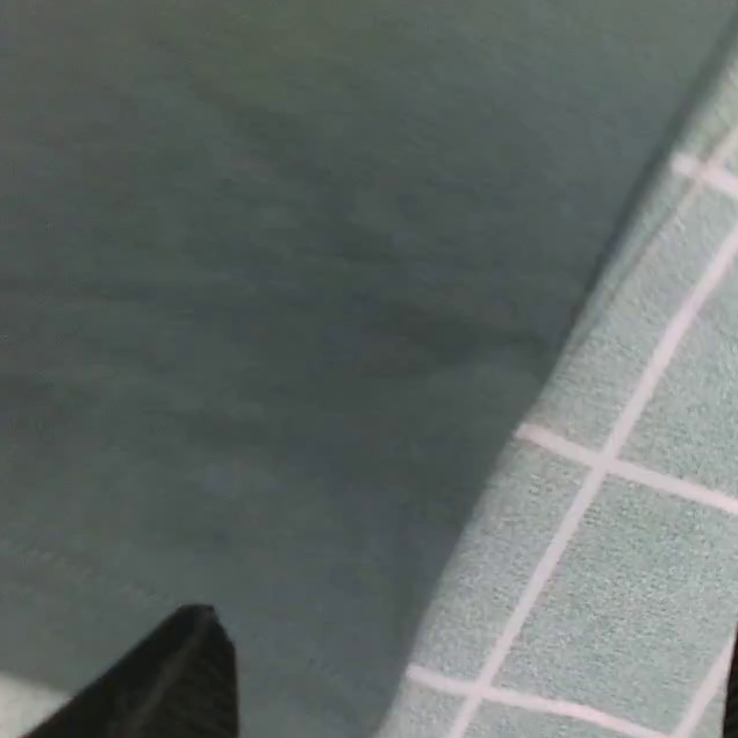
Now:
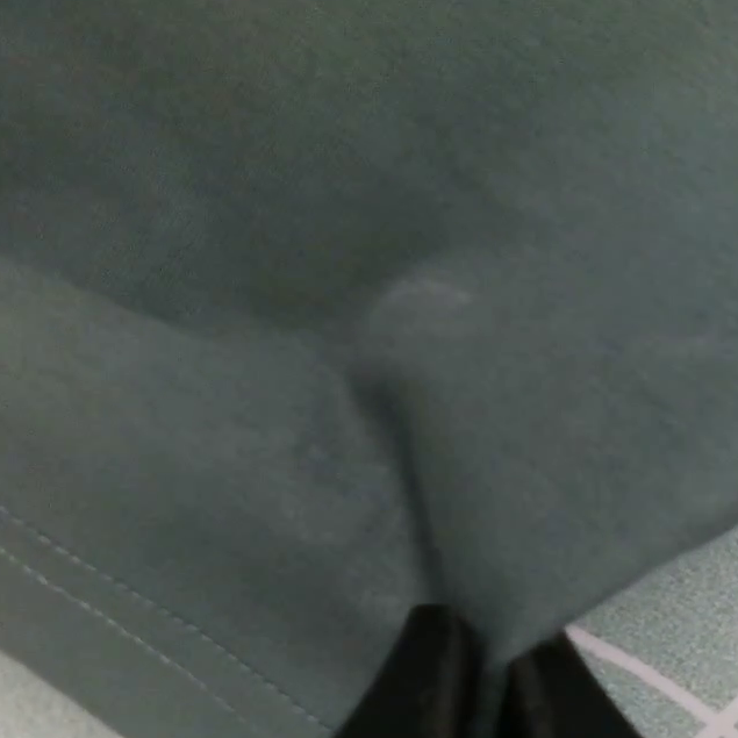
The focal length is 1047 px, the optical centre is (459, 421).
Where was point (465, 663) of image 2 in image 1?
on the gripper
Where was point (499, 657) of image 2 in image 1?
on the gripper
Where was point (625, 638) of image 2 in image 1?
out of view
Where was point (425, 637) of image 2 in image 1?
on the gripper
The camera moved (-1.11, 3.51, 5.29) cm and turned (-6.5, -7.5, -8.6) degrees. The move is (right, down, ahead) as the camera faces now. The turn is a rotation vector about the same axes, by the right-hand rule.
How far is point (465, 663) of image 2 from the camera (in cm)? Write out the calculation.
Match in image 1: it moves with the camera, so can't triangulate
Depth by eye: about 10.1 cm
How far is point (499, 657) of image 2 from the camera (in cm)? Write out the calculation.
Match in image 1: it moves with the camera, so can't triangulate
Depth by eye: about 10.5 cm
